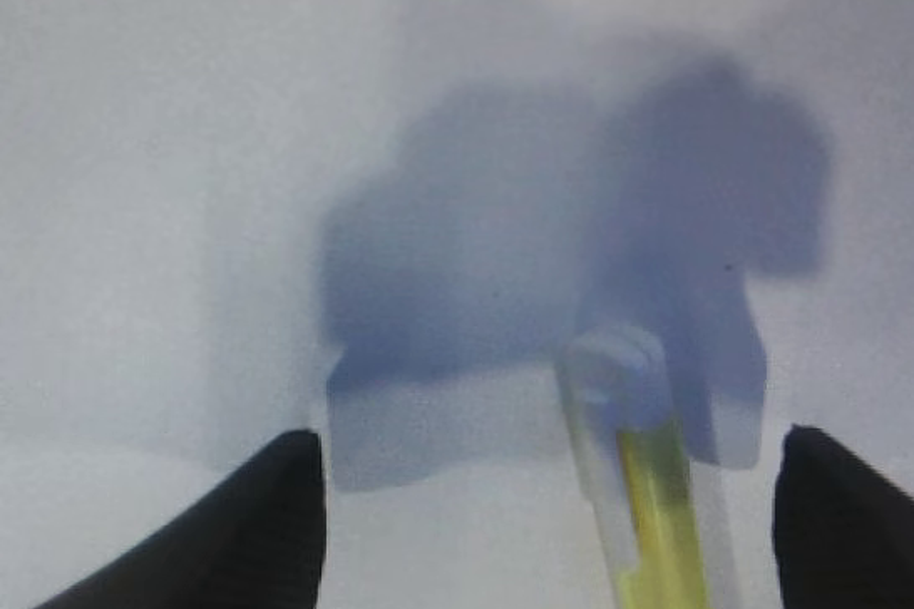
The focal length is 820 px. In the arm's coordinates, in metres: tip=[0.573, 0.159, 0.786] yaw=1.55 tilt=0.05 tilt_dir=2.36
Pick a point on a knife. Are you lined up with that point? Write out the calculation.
Knife: at (657, 552)
Spot straight below the gripper: (548, 453)
Error right in the image ≈ 0.015 m
Error up in the image ≈ -0.011 m
Image right, in the arm's axes = (cos(yaw), sin(yaw)) = (cos(1.55), sin(1.55)) = (0.021, 1.000)
Image up, in the arm's axes = (-sin(yaw), cos(yaw)) = (-1.000, 0.021)
Move = error right × image right + error up × image up = 0.015 × (0.021, 1.000) + (-0.011) × (-1.000, 0.021) = (0.011, 0.015) m
Target = tip + move = (0.573, 0.159) + (0.011, 0.015) = (0.584, 0.174) m
Length of the move = √(0.011² + 0.015²) = 0.019 m
Lined up (within 0.02 m)? 0.019 < 0.02, so yes
